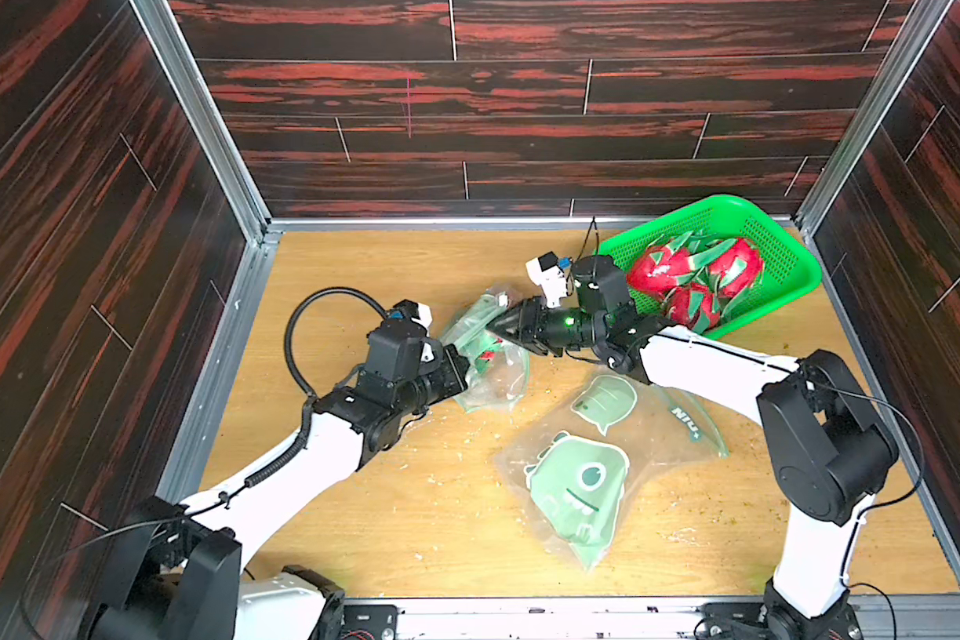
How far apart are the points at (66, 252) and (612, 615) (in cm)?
86.1
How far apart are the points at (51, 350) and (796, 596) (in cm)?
92.2
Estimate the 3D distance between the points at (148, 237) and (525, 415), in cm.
66.3
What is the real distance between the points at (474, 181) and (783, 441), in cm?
82.2
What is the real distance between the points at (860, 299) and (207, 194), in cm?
125.3
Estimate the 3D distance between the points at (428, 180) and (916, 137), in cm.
85.7
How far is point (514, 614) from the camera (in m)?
0.784
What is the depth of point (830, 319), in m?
1.123
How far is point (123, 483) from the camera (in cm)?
84.6
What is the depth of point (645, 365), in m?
0.676
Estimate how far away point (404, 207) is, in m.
1.214
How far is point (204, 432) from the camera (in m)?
0.957
